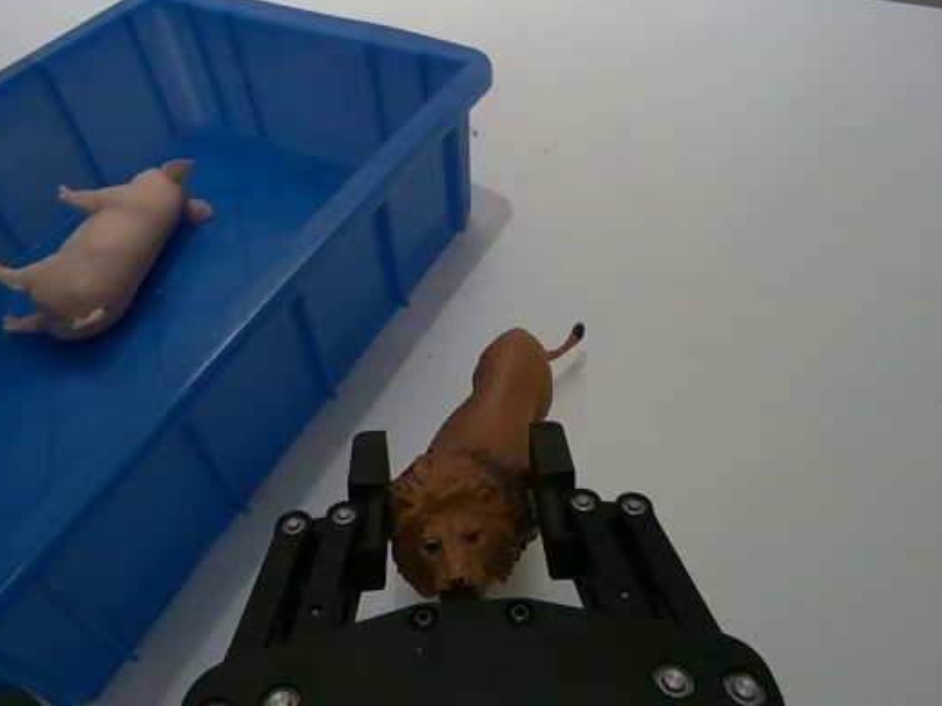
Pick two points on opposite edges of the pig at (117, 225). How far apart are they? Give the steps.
Real span ≈ 9.3 cm
Edge pixels: (11, 332), (184, 159)
Apparent span = √((184 − 11)² + (332 − 159)²) = 245 px
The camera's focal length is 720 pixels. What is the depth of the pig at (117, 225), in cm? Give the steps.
Depth = focal length × real span / apparent span = 720 × 9.3 / 245 = 27.3 cm
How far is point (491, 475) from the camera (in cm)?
16.2
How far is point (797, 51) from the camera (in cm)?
38.2
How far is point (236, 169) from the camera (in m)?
0.34
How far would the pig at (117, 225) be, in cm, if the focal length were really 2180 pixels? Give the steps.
Depth = focal length × real span / apparent span = 2180 × 9.3 / 245 = 82.8 cm
